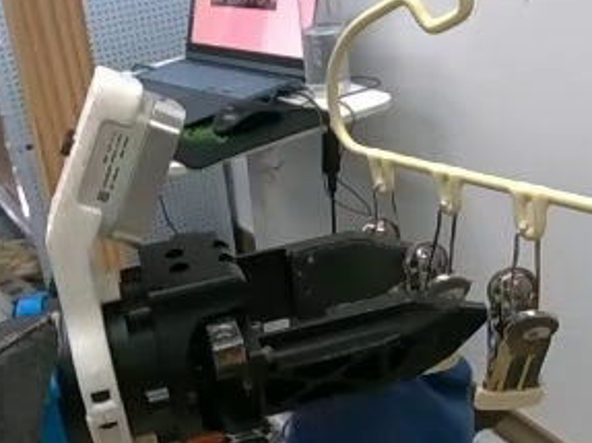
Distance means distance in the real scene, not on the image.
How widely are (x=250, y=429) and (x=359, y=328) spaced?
0.043m

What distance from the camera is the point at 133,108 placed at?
202mm

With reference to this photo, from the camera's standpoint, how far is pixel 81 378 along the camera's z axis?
8.36 inches

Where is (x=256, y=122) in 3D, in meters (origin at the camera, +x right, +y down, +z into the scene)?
(-0.055, -0.138, 1.137)

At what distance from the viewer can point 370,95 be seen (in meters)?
1.216

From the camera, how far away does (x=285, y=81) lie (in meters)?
1.257

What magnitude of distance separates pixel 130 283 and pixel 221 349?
1.55 inches

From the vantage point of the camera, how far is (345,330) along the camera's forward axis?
235 mm

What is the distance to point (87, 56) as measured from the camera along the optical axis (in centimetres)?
49.6

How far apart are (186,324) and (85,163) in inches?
2.08

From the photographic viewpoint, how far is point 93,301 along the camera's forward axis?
0.212 meters

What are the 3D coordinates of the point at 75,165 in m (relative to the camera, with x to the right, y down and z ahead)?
(-0.056, -0.014, 0.204)

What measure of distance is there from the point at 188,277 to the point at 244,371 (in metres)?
0.033

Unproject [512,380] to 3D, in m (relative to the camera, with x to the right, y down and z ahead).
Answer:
(0.067, 0.049, 0.251)

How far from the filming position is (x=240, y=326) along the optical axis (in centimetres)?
22.6

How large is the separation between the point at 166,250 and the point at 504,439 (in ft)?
3.997

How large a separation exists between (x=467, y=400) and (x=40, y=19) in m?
0.339

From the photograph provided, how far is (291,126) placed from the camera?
1.120 meters
